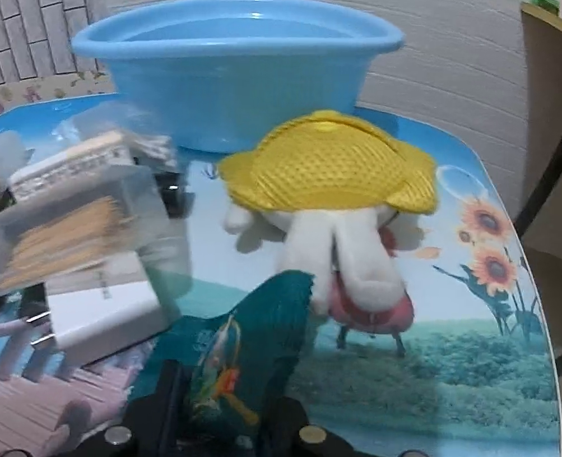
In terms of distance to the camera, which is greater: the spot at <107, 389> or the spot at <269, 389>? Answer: The spot at <107, 389>
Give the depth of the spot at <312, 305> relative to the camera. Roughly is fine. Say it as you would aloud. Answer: Thirteen centimetres
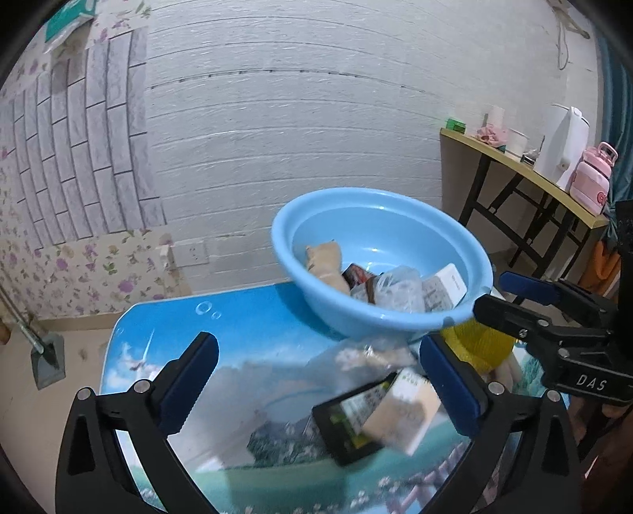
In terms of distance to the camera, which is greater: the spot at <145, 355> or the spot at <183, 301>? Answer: The spot at <183, 301>
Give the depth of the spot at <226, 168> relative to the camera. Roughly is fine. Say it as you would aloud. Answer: Fifty-eight centimetres
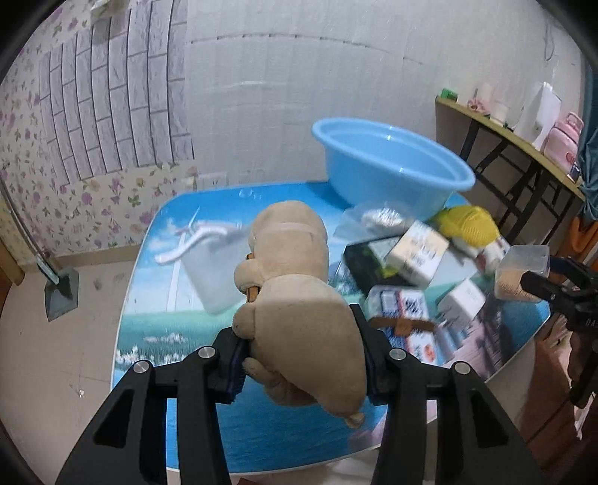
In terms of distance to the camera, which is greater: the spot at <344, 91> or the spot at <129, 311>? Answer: The spot at <344, 91>
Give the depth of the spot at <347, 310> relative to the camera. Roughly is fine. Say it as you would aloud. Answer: Nine centimetres
